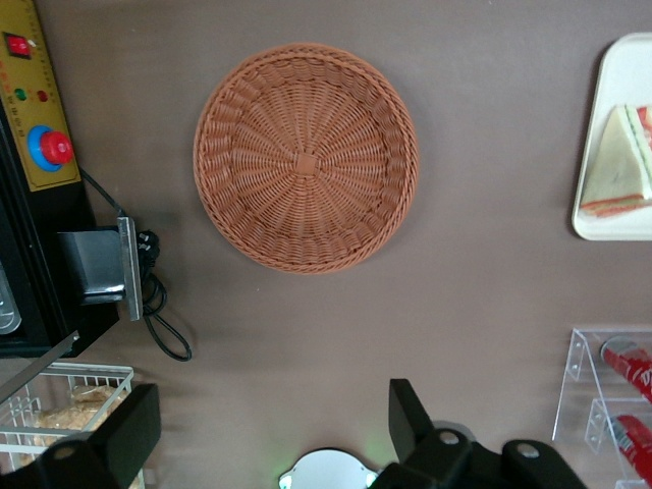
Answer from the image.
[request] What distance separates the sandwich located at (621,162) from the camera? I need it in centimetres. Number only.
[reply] 49.1
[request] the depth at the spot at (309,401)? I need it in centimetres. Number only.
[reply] 69.1
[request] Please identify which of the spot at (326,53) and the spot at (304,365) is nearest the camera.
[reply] spot at (326,53)
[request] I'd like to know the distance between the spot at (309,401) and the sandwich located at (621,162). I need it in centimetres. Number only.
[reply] 58.5
